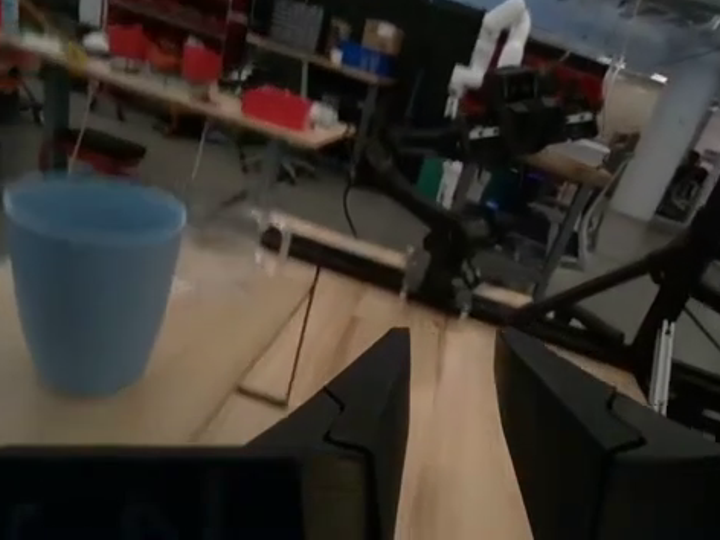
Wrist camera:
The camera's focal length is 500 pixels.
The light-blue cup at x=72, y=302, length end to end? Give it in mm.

118 mm

